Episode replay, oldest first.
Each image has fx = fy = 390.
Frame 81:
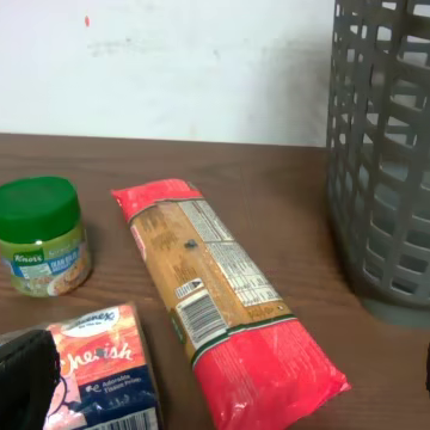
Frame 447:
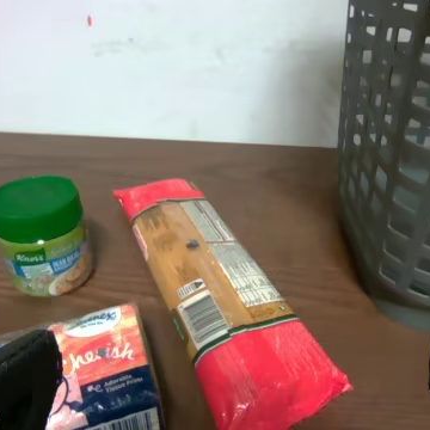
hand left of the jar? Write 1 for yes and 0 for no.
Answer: 0
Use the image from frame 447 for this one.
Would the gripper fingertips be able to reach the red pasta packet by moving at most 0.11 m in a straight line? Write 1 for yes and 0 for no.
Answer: 0
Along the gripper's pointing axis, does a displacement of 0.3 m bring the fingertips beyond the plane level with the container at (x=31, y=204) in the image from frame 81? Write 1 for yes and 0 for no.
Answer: 1
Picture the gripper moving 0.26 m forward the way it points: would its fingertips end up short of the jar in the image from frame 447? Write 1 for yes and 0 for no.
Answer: 0
